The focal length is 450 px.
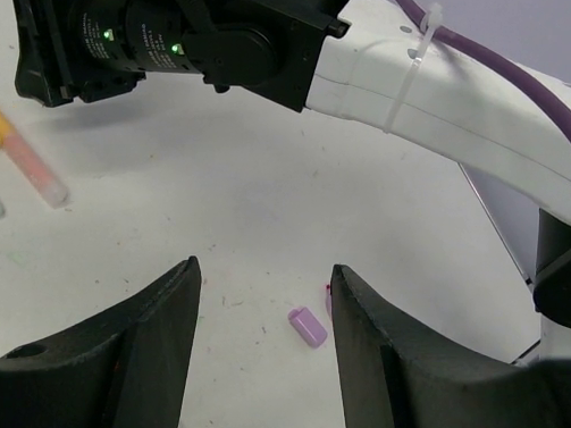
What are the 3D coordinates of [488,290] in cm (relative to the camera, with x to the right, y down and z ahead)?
(30.3, 11.4, 65.9)

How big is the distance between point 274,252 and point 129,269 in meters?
0.16

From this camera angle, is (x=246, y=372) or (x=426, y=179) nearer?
(x=246, y=372)

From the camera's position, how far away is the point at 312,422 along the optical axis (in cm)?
44.7

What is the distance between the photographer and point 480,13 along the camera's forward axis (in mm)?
732

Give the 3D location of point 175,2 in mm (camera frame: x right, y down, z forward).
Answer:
(-66, -126, 266)

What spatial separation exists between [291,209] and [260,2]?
0.33 m

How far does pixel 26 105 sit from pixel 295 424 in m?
0.42

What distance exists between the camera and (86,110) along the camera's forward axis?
474 mm

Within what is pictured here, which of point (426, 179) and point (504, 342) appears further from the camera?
point (426, 179)

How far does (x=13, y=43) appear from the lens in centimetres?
46.7

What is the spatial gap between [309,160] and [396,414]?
0.54m

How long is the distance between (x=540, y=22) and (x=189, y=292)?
0.74 m

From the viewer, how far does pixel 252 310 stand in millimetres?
468

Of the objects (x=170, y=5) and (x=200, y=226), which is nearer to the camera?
(x=170, y=5)

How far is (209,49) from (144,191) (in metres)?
0.25

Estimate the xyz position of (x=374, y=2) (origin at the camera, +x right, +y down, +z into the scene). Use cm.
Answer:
(5.1, -12.2, 25.7)

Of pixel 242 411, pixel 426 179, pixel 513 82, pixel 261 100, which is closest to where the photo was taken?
pixel 513 82

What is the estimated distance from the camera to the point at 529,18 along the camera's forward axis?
676mm

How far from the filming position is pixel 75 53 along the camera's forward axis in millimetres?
326

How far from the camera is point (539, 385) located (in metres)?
0.04

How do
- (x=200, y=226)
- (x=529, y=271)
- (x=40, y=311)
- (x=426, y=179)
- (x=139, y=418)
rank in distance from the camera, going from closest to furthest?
(x=139, y=418), (x=40, y=311), (x=200, y=226), (x=426, y=179), (x=529, y=271)

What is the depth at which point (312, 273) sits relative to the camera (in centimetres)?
52.3
